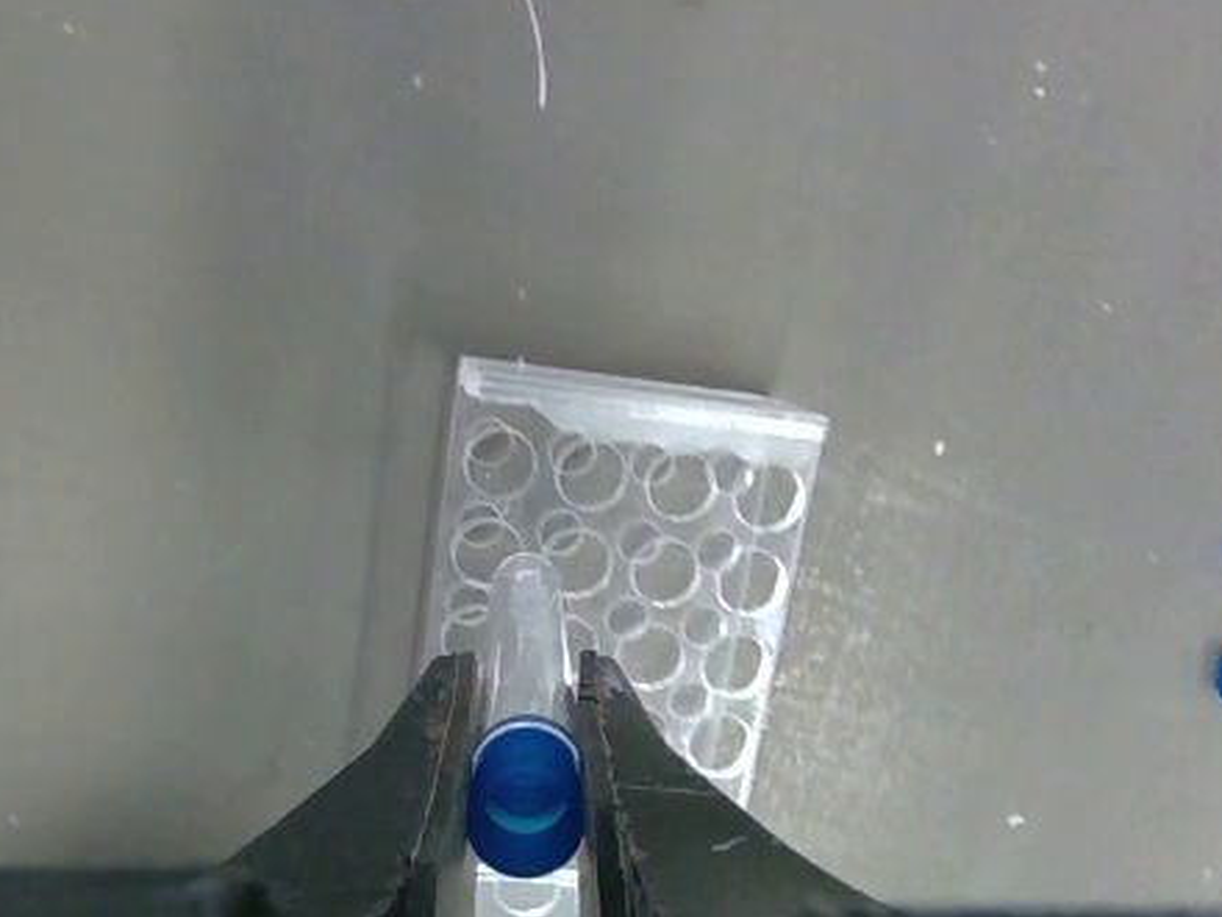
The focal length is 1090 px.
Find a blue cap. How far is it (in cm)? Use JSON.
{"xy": [523, 810], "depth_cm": 12.2}
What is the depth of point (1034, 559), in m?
0.28
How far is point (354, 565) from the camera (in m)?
0.26
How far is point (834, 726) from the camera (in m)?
0.28
